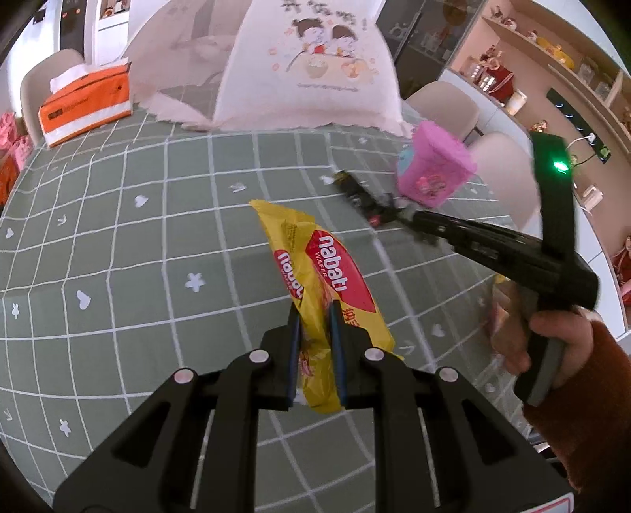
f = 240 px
* **depth reading for the spot at pixel (247, 197):** 22cm
* **depth reading for the yellow wafer wrapper located at (319, 268):** 13cm
* **depth reading for the green tablecloth located at (117, 245):** 15cm
* **depth reading for the spot at pixel (442, 311):** 22cm
* **depth reading for the spot at pixel (246, 57):** 22cm
* **depth reading for the spot at pixel (186, 281):** 16cm
* **the spot at pixel (397, 215) depth from viewpoint:** 25cm
* **the spot at pixel (344, 142) vs the spot at pixel (181, 117) nearer:** The spot at pixel (181, 117)
